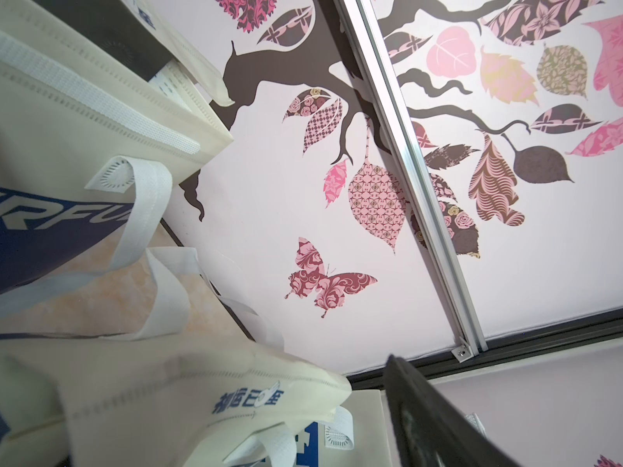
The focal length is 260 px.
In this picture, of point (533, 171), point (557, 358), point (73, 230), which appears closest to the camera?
point (73, 230)

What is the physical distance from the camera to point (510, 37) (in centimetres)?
36.3

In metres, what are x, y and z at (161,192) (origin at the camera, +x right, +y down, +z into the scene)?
(-0.091, -0.023, 0.148)

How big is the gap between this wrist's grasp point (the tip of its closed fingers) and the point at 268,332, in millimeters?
548

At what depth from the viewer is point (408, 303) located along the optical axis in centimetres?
56.6

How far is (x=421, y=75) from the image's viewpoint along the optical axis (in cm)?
38.1

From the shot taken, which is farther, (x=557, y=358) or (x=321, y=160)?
(x=557, y=358)

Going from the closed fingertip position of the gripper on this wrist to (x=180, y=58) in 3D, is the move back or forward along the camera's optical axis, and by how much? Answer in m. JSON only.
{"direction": "forward", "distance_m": 0.056}

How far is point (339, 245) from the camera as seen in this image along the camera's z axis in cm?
51.1

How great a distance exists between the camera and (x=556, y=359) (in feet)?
1.773

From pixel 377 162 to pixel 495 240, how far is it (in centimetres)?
24.8

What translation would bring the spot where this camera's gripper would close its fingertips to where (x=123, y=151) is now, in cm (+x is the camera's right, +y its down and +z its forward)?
(-9.7, -9.1, 4.1)

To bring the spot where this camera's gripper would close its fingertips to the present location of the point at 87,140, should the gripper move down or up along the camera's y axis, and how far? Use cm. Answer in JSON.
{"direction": "up", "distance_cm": 9.2}

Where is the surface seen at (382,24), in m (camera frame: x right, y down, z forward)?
(0.093, -0.261, 0.355)

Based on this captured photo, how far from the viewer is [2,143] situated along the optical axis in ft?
0.313

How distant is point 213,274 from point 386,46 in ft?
1.591

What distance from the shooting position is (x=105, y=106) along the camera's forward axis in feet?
0.377

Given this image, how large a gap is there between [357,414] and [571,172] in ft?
1.502

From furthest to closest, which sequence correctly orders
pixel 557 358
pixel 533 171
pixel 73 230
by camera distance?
pixel 557 358 → pixel 533 171 → pixel 73 230

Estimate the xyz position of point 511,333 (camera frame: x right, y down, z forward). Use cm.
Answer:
(39.5, 18.6, 58.0)

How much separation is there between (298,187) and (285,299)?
0.240 metres

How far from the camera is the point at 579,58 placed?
37.5cm

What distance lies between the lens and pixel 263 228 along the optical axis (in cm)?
49.9

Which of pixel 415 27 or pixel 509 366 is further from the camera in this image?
pixel 509 366

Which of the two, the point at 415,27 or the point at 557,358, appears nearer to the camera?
the point at 415,27

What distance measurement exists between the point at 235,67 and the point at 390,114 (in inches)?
9.37

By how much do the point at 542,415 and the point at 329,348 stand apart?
1.212ft
